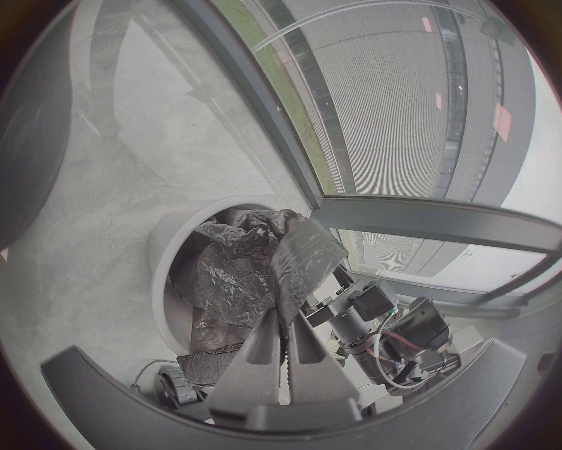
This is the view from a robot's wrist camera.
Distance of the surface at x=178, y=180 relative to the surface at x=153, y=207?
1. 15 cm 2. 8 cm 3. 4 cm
2.
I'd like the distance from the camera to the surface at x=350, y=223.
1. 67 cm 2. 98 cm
1.
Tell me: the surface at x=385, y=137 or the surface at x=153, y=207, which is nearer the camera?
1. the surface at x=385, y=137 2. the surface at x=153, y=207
2.
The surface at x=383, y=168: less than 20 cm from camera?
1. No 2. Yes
1.
